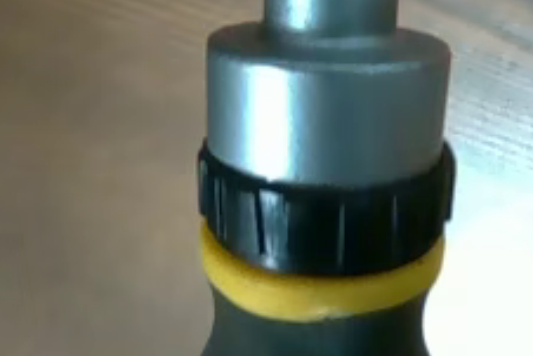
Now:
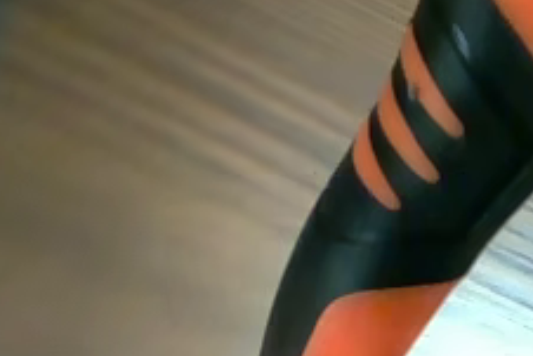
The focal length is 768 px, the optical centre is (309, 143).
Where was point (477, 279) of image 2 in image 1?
out of view
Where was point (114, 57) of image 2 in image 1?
out of view
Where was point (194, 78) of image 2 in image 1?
out of view
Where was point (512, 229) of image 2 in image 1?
out of view
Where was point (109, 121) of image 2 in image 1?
out of view
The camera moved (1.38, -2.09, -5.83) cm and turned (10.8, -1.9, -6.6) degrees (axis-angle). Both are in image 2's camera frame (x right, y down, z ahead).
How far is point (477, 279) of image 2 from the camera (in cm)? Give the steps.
Match in image 1: out of view, so can't triangulate
Estimated depth ≈ 24.2 cm
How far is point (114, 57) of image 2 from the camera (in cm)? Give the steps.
Match in image 1: out of view, so can't triangulate
Estimated depth ≈ 22.6 cm
